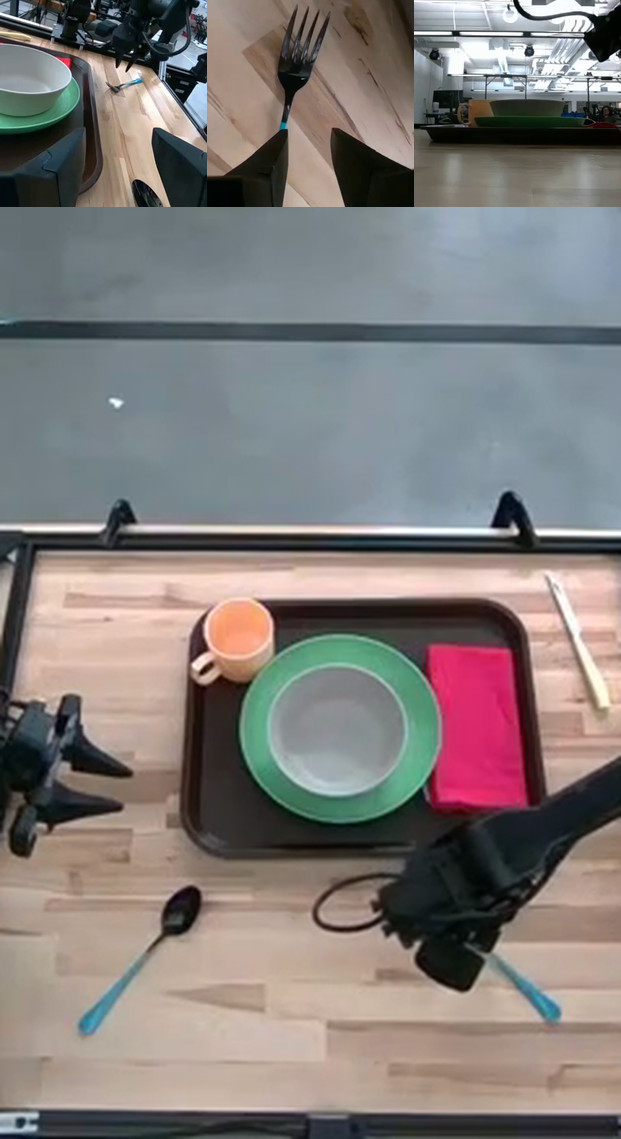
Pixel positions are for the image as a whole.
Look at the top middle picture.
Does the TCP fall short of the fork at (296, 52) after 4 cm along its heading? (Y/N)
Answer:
Y
